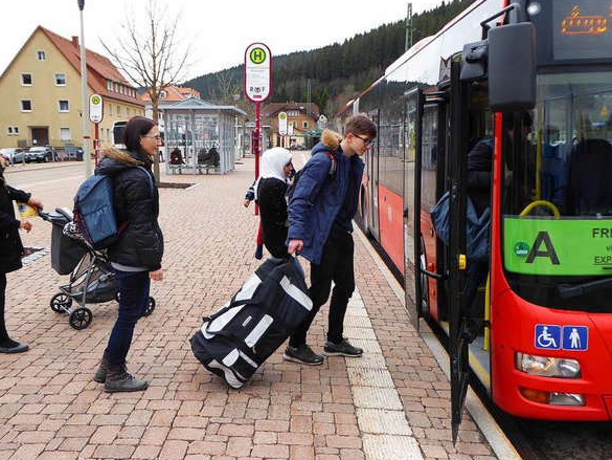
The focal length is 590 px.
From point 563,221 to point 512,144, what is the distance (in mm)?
509

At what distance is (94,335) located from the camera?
212 inches

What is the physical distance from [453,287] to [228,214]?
1091 centimetres

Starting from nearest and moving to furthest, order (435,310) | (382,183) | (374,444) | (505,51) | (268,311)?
(505,51)
(374,444)
(268,311)
(435,310)
(382,183)

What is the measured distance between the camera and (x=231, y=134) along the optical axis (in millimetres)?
31191

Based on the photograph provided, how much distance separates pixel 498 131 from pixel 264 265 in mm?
1931

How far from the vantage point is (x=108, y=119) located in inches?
2583

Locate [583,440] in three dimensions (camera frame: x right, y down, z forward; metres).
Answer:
(1.78, 1.35, 3.82)

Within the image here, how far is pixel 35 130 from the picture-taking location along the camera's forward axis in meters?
62.2

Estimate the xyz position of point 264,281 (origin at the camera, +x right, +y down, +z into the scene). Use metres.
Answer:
(-0.30, 0.37, 4.27)

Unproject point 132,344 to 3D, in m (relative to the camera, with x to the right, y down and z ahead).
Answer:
(-1.52, 1.00, 5.18)

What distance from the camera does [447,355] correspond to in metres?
5.09

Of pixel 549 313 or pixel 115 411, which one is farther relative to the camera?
pixel 115 411

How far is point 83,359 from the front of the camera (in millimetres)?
4794

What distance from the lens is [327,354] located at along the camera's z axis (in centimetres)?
504

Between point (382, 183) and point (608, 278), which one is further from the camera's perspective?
point (382, 183)

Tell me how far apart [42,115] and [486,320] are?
216 feet

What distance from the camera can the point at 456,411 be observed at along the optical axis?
3438mm

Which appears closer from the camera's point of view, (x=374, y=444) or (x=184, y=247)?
(x=374, y=444)

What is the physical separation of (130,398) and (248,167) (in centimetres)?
3388

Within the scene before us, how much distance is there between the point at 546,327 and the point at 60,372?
3.49 meters

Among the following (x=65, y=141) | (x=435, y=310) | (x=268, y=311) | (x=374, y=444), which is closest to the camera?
(x=374, y=444)

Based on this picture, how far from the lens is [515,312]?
3.34 metres
